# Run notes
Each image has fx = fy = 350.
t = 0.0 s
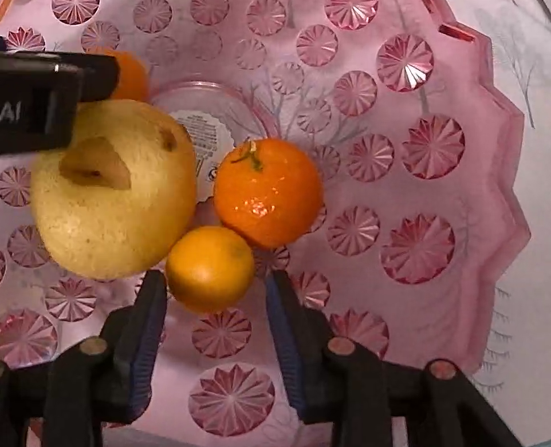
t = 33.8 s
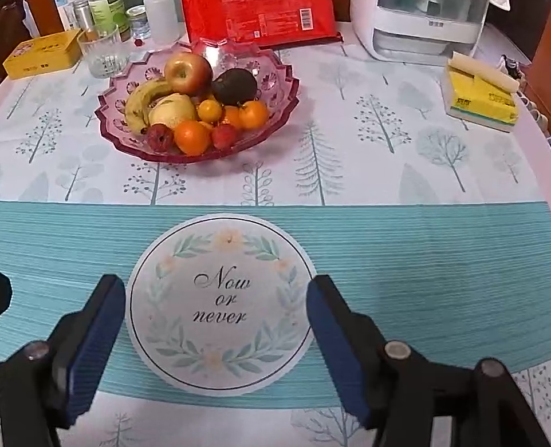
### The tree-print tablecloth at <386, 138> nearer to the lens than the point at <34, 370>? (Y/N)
N.

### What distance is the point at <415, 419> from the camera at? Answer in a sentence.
Its depth is about 2.5 in.

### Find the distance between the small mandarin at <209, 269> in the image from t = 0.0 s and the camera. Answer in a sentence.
That's 4.2 in.

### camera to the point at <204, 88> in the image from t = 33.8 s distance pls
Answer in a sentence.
The point at <204, 88> in the image from t = 33.8 s sits about 17.8 in away.

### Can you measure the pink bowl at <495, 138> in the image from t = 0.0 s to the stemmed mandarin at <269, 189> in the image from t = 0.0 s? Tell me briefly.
About 3.6 in, straight-line.

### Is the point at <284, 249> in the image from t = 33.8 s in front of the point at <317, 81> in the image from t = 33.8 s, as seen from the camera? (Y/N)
Y.

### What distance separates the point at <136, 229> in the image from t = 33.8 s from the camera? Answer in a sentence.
I'd estimate 15.5 in.

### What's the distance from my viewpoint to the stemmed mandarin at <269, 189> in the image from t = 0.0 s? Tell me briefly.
5.0 in from the camera.

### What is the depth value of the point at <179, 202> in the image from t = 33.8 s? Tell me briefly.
Around 16.4 in.

